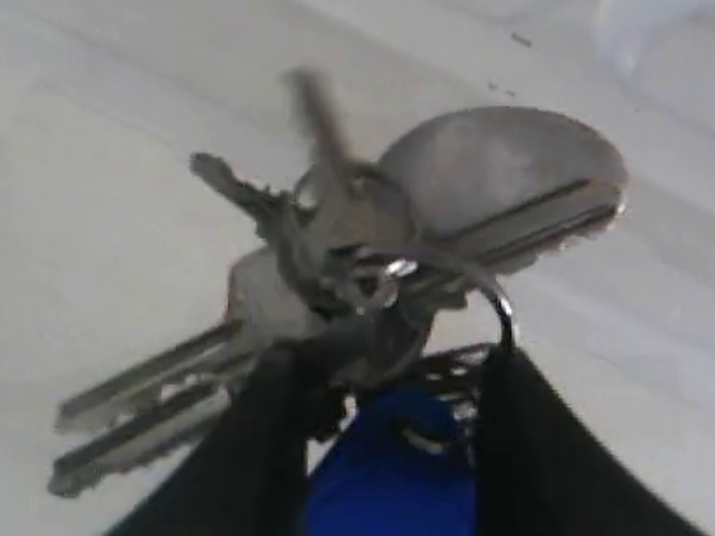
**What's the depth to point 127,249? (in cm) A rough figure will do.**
~22 centimeters

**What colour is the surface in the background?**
It is a whitish grey.

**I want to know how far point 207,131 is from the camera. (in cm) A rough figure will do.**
~21 centimeters

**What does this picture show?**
A bunch of metal keys on a ring with a blue tag is at the tips of a dark gripper, over a pale surface.

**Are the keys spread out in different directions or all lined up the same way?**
Spread out in different directions

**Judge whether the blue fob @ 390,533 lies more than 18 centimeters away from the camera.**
no

